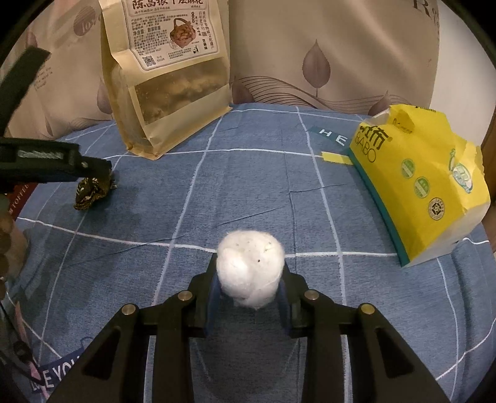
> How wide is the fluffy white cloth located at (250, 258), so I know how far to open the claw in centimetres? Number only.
3.3
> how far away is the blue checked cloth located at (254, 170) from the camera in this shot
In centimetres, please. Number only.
18.5
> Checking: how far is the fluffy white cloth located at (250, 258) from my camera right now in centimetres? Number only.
9.2
